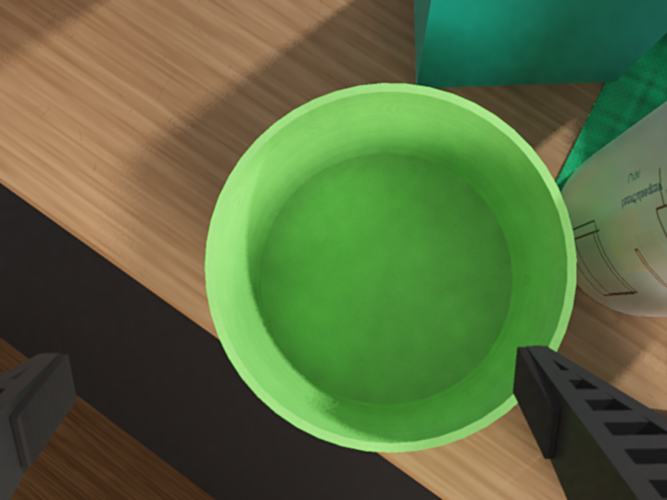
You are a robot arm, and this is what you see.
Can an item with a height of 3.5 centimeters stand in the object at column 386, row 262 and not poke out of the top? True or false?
True.
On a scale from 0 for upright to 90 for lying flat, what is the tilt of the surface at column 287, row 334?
About 90 deg.
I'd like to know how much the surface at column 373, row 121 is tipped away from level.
About 90 deg.
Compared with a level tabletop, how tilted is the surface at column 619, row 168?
About 90 deg.
